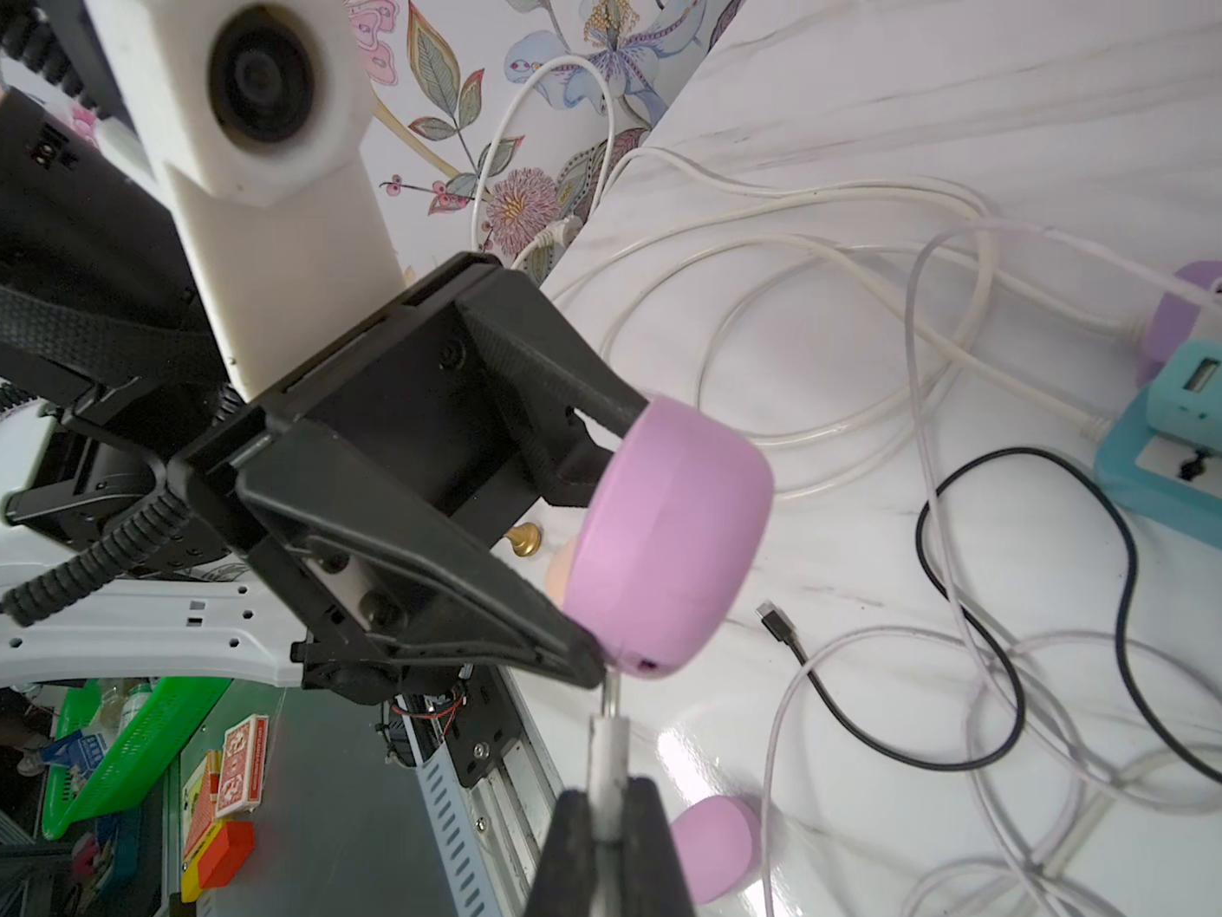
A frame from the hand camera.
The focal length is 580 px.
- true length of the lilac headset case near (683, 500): 4 centimeters
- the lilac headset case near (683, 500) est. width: 3 centimeters
